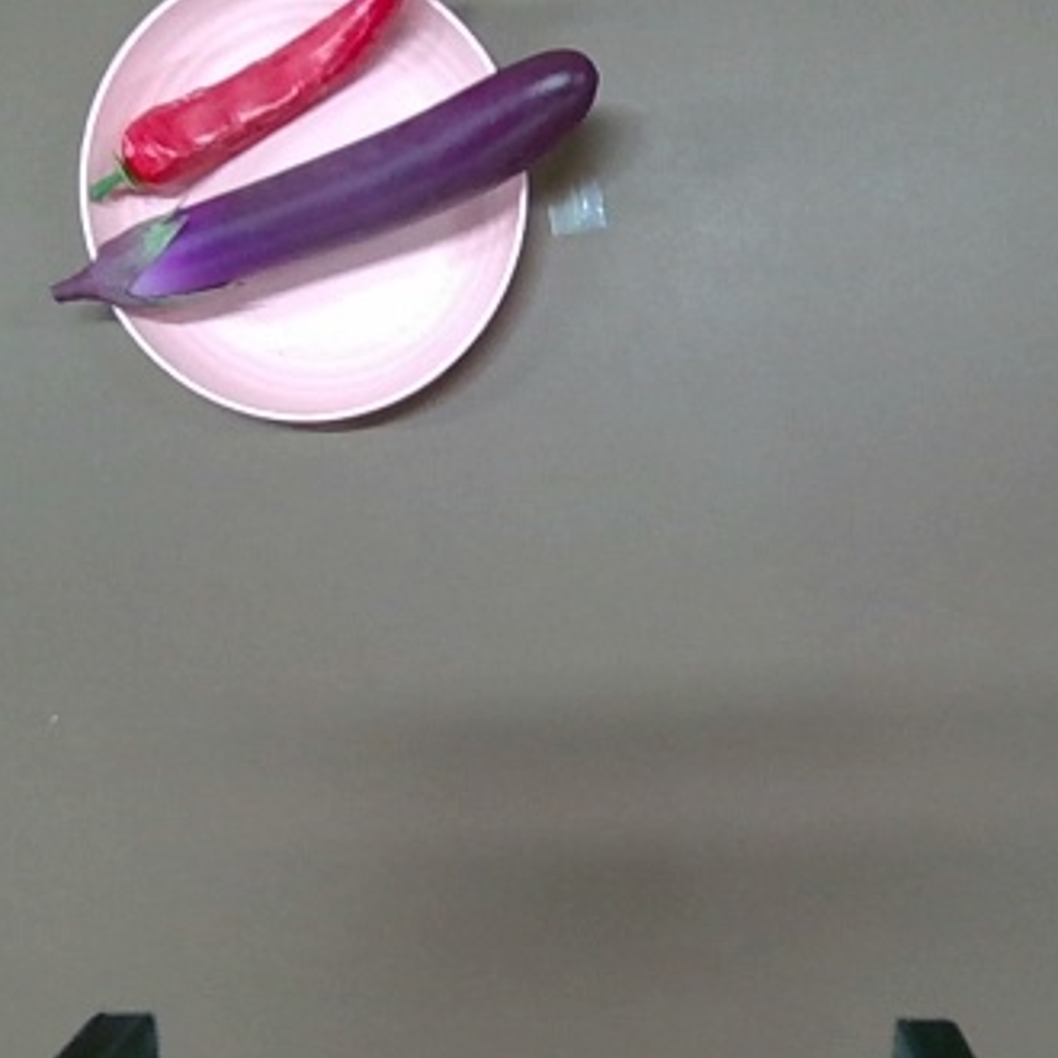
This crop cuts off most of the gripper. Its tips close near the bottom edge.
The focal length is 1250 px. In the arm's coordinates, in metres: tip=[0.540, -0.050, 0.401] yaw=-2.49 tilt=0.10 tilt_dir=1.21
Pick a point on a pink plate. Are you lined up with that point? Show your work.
Pink plate: at (338, 335)
Where the gripper would land: (666, 582)
Gap right in the picture ~ -0.145 m
Gap up in the picture ~ 0.115 m
Picture right, in the arm's axes = (cos(yaw), sin(yaw)) = (cos(-2.49), sin(-2.49)) = (-0.795, -0.606)
Picture up, in the arm's axes = (-sin(yaw), cos(yaw)) = (0.606, -0.795)
Move = gap right * picture right + gap up * picture up = -0.145 * (-0.795, -0.606) + 0.115 * (0.606, -0.795) = (0.185, -0.004) m
Target = tip + move = (0.540, -0.050) + (0.185, -0.004) = (0.725, -0.054) m
Distance to move = sqrt(0.185**2 + (-0.004)**2) = 0.185 m
Lined up (within 0.02 m)? 0.185 >= 0.02, so no
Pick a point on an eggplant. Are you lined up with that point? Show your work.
Eggplant: at (482, 136)
Where the gripper would land: (666, 582)
Gap right in the picture ~ -0.070 m
Gap up in the picture ~ 0.190 m
Picture right, in the arm's axes = (cos(yaw), sin(yaw)) = (cos(-2.49), sin(-2.49)) = (-0.795, -0.606)
Picture up, in the arm's axes = (-sin(yaw), cos(yaw)) = (0.606, -0.795)
Move = gap right * picture right + gap up * picture up = -0.070 * (-0.795, -0.606) + 0.190 * (0.606, -0.795) = (0.171, -0.109) m
Target = tip + move = (0.540, -0.050) + (0.171, -0.109) = (0.711, -0.159) m
Distance to move = sqrt(0.171**2 + (-0.109)**2) = 0.203 m
Lined up (within 0.02 m)? 0.203 >= 0.02, so no
